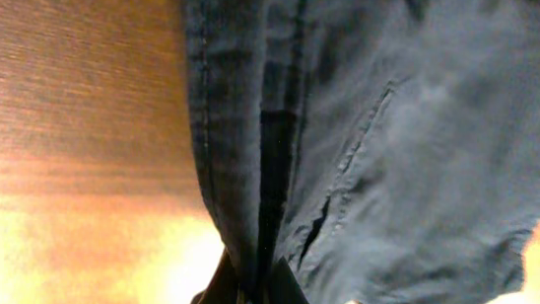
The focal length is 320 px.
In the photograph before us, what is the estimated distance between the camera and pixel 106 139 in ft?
0.516

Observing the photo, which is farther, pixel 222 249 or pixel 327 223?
pixel 327 223

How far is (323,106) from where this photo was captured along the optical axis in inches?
7.88

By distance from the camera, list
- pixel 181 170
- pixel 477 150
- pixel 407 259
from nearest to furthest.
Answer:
1. pixel 181 170
2. pixel 477 150
3. pixel 407 259

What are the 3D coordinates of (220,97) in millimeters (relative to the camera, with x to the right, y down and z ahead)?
(-27, -30, 173)

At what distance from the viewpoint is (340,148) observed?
0.222 m

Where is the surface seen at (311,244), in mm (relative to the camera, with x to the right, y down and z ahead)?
(33, 73, 255)

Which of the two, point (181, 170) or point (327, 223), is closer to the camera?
point (181, 170)

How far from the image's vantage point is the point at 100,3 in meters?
0.128

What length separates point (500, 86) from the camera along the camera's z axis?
25.9 centimetres

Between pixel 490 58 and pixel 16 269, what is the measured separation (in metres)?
0.341

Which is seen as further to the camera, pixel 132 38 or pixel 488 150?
pixel 488 150

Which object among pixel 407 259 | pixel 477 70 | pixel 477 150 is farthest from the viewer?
pixel 407 259

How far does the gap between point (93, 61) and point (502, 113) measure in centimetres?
30.8

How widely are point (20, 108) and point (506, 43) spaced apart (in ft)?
1.005

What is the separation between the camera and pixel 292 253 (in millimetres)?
248

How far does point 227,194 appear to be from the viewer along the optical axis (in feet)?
0.654

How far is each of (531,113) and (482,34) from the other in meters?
0.113

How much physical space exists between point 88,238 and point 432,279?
13.35 inches

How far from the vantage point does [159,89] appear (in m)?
0.155

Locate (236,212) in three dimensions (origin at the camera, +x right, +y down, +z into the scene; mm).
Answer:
(-21, 38, 204)

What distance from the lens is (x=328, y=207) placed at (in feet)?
0.802

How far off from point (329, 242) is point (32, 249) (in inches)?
7.97
